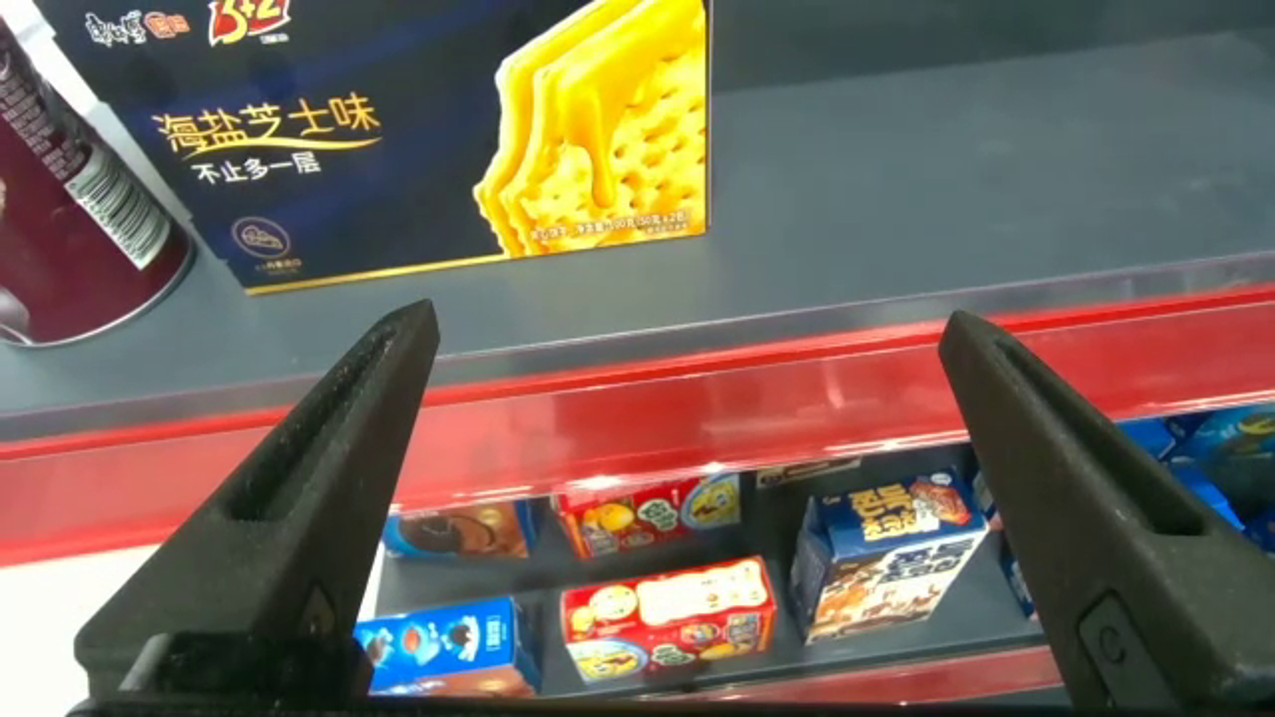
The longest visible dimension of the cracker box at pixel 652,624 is 14.3 cm.
